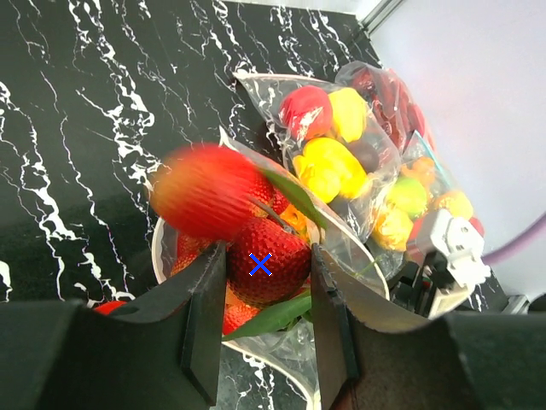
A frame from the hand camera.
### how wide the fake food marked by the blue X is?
3.3 centimeters

